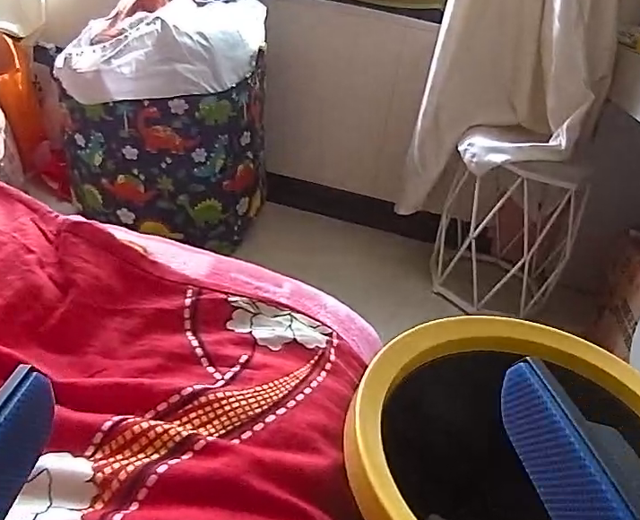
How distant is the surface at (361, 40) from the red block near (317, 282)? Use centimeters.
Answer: This photo doesn't show any red block.
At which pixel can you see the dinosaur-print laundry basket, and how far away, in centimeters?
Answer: (164, 154), 119 cm
